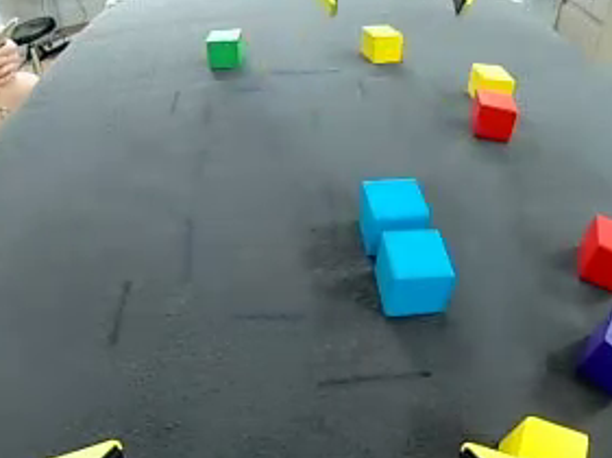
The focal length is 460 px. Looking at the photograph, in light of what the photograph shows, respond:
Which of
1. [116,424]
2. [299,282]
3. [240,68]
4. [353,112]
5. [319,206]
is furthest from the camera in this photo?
[240,68]

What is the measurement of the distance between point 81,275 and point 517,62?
486 mm

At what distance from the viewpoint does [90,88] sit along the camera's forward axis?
41.2cm

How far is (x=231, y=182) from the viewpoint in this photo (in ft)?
0.972

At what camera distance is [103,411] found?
182 mm

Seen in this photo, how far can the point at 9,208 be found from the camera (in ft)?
0.932

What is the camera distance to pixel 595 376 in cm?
18.8

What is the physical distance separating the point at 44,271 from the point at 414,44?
0.428 meters

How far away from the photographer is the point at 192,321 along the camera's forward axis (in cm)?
21.9

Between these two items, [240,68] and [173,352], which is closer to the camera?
[173,352]

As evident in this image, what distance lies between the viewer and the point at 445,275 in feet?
0.671

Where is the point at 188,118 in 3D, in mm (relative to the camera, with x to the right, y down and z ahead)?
(-94, -90, 356)

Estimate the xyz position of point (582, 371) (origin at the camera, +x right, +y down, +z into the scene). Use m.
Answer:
(0.142, 0.068, 0.195)

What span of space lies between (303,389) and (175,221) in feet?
0.436

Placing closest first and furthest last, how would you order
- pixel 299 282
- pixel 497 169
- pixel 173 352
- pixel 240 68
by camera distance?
pixel 173 352 < pixel 299 282 < pixel 497 169 < pixel 240 68

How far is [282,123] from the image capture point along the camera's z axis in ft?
1.144

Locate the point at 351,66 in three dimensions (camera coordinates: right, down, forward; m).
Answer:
(0.045, -0.158, 0.424)

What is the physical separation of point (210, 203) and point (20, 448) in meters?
0.179

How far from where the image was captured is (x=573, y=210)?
286mm

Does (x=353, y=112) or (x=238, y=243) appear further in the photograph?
(x=353, y=112)

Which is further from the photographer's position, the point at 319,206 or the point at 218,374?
the point at 319,206

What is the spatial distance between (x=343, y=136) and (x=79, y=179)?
19.5 cm

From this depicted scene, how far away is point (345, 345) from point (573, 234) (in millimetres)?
178
